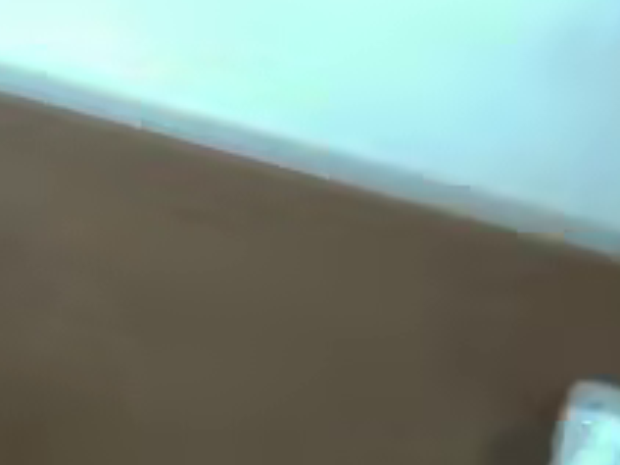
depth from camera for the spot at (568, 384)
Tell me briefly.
Somewhere near 57.7 centimeters.
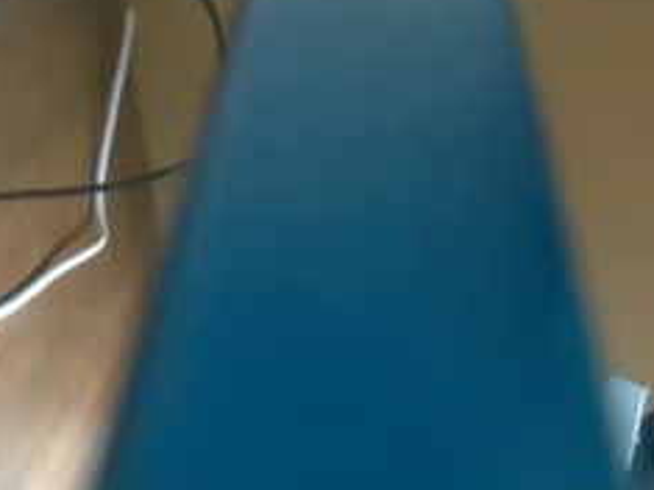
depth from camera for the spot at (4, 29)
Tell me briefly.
Somewhere near 64.9 centimeters.
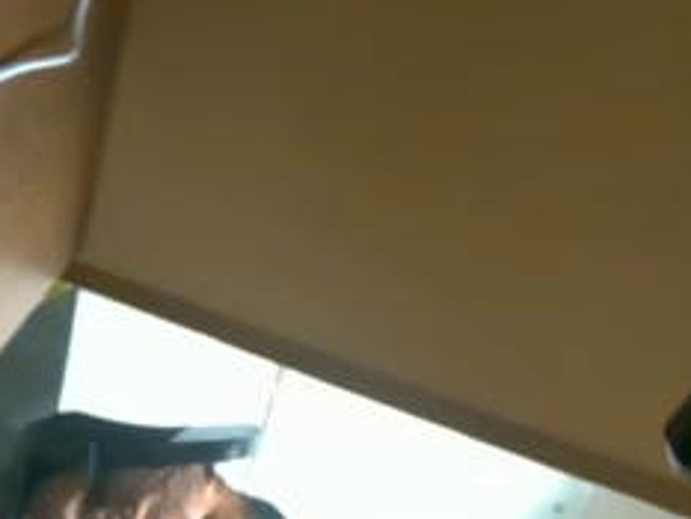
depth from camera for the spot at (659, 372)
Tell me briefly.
Somewhere near 91.7 centimeters.
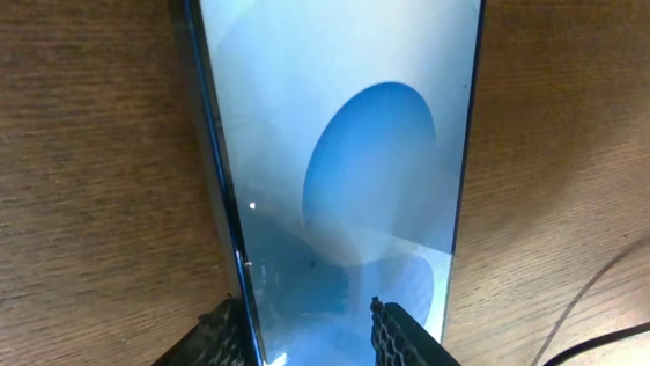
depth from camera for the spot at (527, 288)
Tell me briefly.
Somewhere near 17.6 centimeters.
